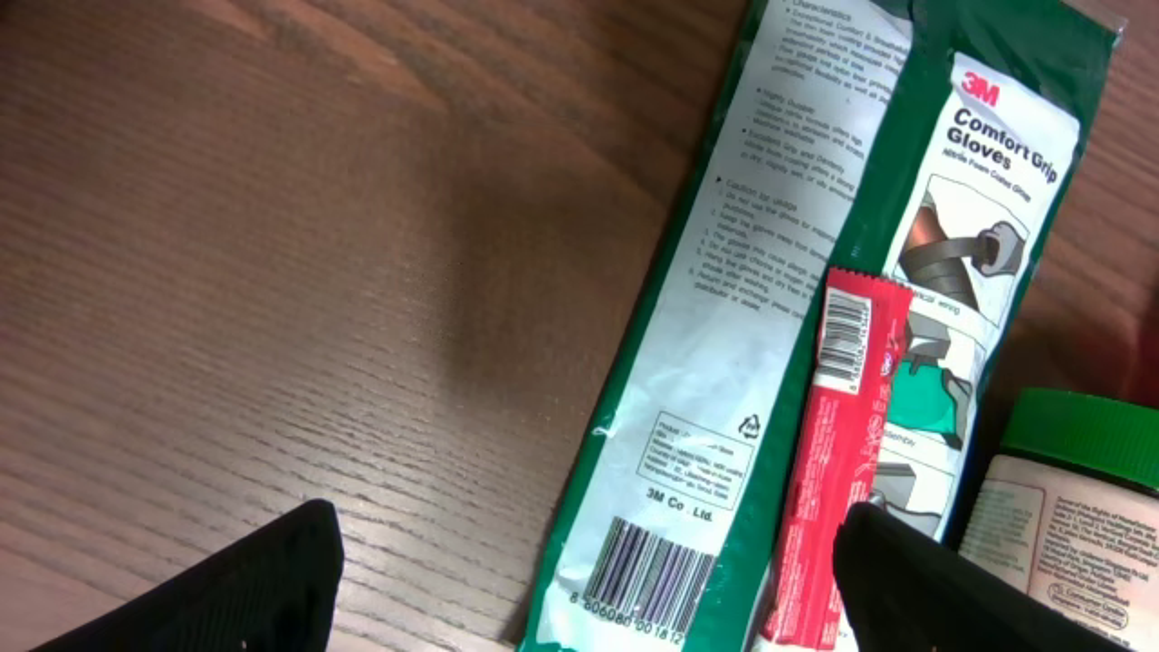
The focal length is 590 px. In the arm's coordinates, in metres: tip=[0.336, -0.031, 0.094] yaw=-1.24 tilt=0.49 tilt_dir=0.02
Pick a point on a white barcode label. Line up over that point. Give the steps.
White barcode label: pixel (846, 306)
Spot straight below the gripper: (531, 428)
Error right in the image ≈ 0.102 m
Error up in the image ≈ 0.042 m
Image right, in the arm's axes = (cos(yaw), sin(yaw)) = (cos(-1.24), sin(-1.24)) = (0.325, -0.946)
Image up, in the arm's axes = (-sin(yaw), cos(yaw)) = (0.946, 0.325)
Move = error right × image right + error up × image up = 0.102 × (0.325, -0.946) + 0.042 × (0.946, 0.325) = (0.073, -0.083) m
Target = tip + move = (0.336, -0.031) + (0.073, -0.083) = (0.409, -0.114) m
Length of the move = √(0.073² + (-0.083)²) = 0.111 m
Lined up before moving (within 0.02 m)? 0.111 ≥ 0.02, so no
